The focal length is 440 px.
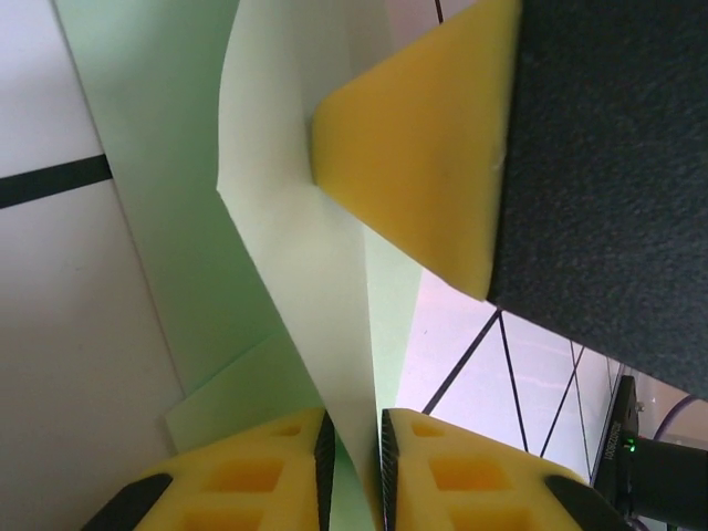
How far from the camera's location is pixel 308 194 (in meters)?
0.080

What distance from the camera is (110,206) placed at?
0.072 meters

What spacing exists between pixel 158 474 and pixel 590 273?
66 millimetres

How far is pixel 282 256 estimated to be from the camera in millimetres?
76

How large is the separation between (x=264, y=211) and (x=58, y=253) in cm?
3.2

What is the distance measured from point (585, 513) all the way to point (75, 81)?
0.096m

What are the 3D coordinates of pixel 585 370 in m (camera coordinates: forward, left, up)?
(0.322, -0.173, -0.075)

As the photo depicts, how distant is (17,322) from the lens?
62mm

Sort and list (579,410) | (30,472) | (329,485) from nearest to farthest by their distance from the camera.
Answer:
(30,472) < (329,485) < (579,410)

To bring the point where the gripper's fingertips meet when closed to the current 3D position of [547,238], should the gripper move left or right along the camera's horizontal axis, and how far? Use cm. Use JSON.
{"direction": "right", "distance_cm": 2.1}

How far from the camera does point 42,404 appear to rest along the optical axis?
2.52 inches

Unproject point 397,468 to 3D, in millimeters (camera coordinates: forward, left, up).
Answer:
(68, -7, -31)

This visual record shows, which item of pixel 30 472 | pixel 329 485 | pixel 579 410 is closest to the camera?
pixel 30 472

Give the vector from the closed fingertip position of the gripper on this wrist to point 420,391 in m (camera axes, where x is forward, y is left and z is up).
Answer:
(0.051, -0.021, -0.006)

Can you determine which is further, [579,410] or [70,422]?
[579,410]

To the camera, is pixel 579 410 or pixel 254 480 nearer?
pixel 254 480

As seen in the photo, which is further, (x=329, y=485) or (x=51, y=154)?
(x=329, y=485)

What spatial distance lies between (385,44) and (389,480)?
0.393ft

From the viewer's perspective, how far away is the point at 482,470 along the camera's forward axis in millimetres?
71

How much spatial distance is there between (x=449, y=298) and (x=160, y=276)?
4.30 inches

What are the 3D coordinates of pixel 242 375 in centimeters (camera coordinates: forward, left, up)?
(9.1, 2.3, -2.2)

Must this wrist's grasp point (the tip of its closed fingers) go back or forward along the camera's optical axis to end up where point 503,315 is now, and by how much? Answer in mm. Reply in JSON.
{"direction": "forward", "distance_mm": 107}

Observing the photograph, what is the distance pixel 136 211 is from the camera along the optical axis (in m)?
0.075

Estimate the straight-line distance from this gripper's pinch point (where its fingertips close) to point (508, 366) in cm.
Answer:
13.3

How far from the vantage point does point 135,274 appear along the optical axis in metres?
0.075

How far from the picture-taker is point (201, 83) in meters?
0.085
